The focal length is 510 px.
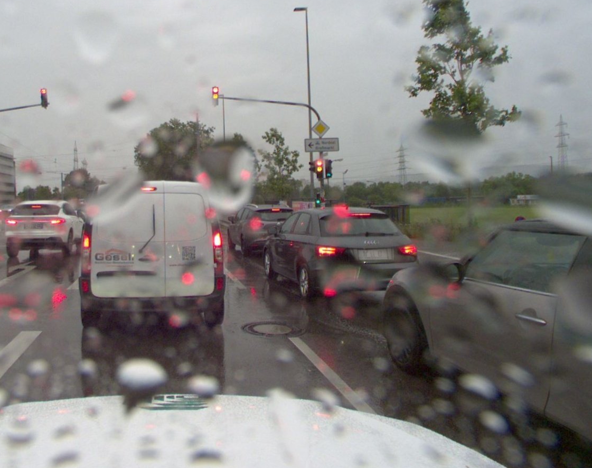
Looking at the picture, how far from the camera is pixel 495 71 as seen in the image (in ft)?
62.0

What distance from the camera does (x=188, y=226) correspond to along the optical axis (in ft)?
19.1

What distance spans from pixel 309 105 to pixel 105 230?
25.9m

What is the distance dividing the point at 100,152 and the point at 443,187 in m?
19.8

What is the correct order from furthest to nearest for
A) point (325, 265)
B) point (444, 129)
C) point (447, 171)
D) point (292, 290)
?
point (447, 171), point (444, 129), point (292, 290), point (325, 265)

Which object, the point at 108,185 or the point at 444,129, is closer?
the point at 108,185

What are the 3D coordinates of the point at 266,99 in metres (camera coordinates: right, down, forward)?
(-1.47, -6.03, 23.53)

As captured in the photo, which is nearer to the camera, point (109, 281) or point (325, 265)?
point (109, 281)

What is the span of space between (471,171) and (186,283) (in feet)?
47.5

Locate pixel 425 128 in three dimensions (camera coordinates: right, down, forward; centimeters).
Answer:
(508, -442, 2354)

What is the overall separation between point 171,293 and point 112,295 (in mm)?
676

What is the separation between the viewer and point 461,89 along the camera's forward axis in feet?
57.5

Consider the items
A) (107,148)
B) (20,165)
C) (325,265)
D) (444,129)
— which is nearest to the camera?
(107,148)

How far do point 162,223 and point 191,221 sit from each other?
1.14 feet

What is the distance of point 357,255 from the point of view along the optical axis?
7.85m

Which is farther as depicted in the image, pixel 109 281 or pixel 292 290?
pixel 292 290

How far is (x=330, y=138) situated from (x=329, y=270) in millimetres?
17033

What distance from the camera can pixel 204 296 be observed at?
5813mm

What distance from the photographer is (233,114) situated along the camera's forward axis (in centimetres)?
2344

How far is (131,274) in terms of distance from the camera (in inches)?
221

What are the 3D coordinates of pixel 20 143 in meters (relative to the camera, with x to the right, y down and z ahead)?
(-7.55, -2.44, 12.67)

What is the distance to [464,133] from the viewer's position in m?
19.3

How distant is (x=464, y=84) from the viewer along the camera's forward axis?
1844cm
